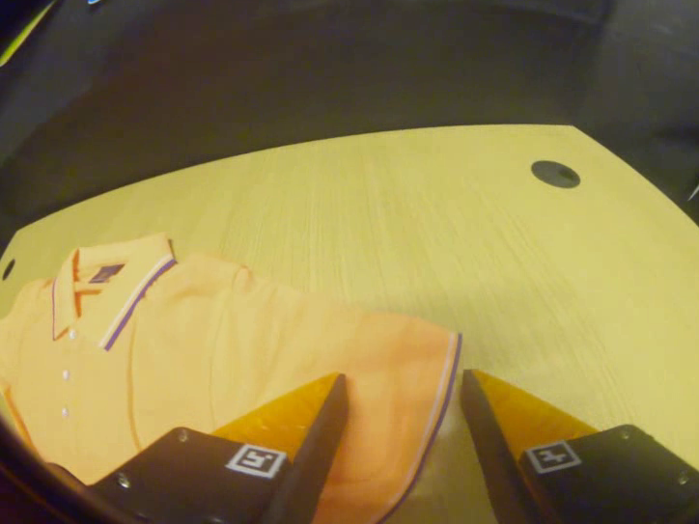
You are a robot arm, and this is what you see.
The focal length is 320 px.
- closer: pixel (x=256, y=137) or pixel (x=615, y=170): pixel (x=615, y=170)
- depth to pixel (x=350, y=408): 5.3 in
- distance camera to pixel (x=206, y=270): 7.9 in
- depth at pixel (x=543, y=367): 4.9 in
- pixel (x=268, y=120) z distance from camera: 12.1 in
